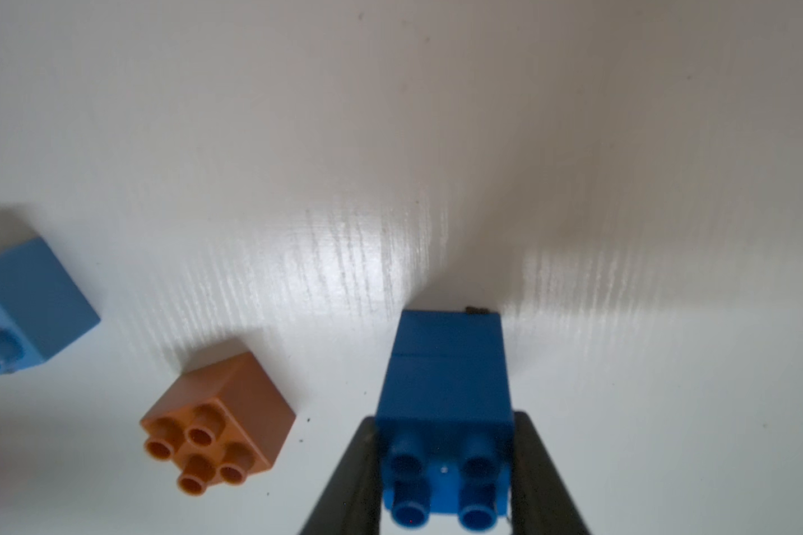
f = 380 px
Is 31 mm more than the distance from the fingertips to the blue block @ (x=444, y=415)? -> Yes.
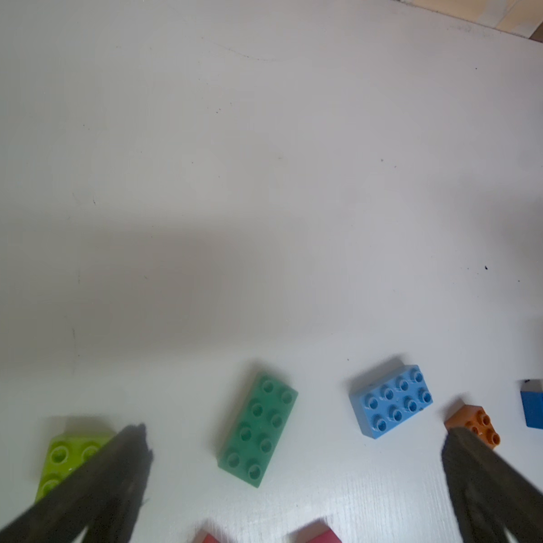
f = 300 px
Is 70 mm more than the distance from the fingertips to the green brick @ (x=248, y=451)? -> No.
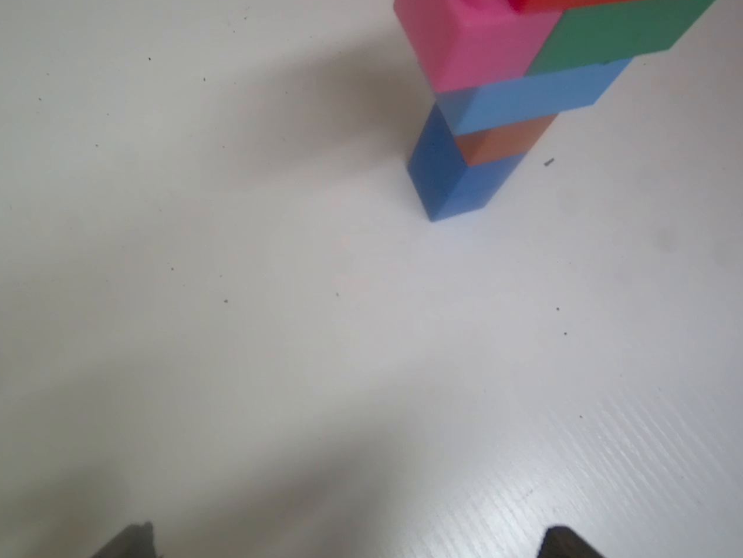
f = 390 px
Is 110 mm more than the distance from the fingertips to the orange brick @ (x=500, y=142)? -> No.
